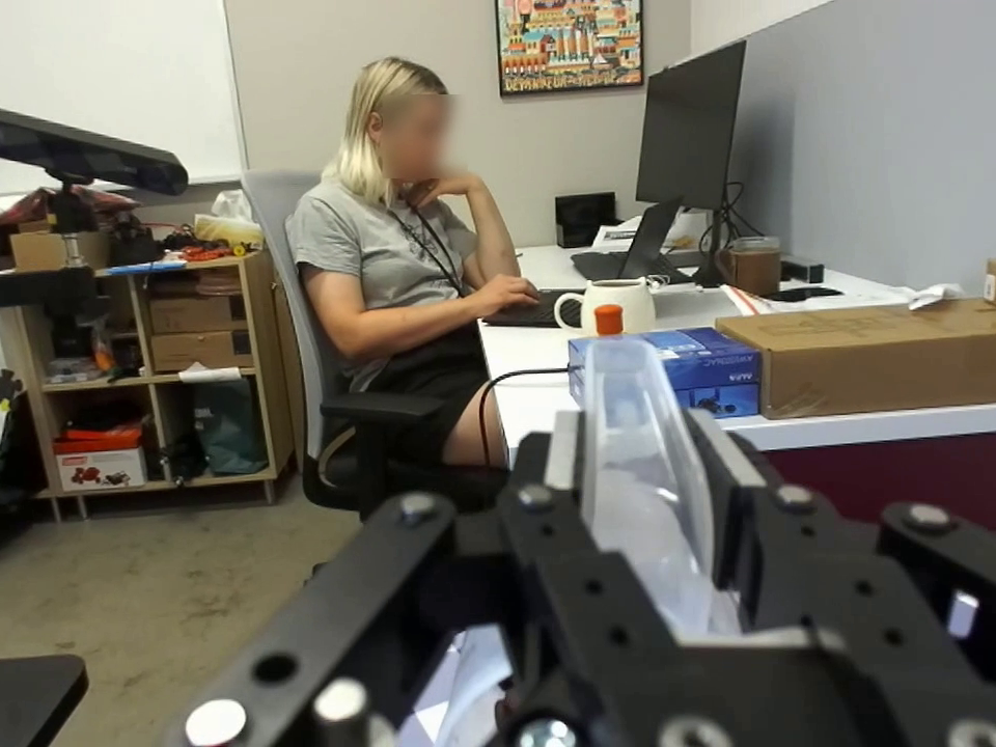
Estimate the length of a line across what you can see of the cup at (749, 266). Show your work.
Actual size ≈ 11.2 cm
Edges: (718, 266), (780, 266)
Size in the image = 780 - 718 = 62 px
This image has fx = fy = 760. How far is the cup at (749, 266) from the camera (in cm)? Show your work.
Distance from the camera = focal length · actual size / size in the image = 760 · 11.2 / 62 = 137.3 cm
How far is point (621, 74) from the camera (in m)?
2.82
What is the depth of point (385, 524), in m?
0.12
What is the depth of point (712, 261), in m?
1.52
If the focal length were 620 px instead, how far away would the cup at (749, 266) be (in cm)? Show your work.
Distance from the camera = focal length · actual size / size in the image = 620 · 11.2 / 62 = 112.0 cm
